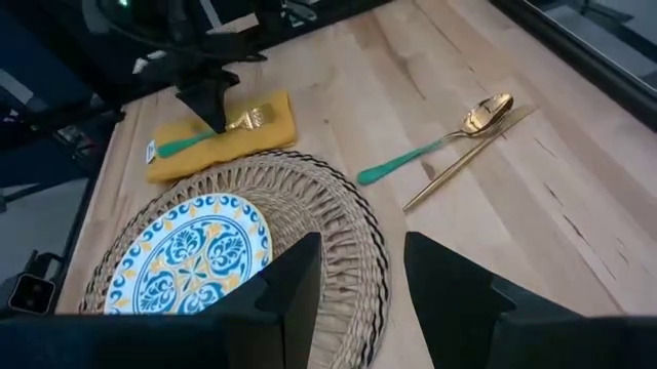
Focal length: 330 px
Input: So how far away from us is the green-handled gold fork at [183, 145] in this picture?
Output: around 513 mm
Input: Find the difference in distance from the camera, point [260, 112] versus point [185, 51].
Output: around 107 mm
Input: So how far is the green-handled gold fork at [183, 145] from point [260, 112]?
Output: around 129 mm
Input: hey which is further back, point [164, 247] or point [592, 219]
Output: point [164, 247]
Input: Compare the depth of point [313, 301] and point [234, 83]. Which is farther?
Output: point [234, 83]
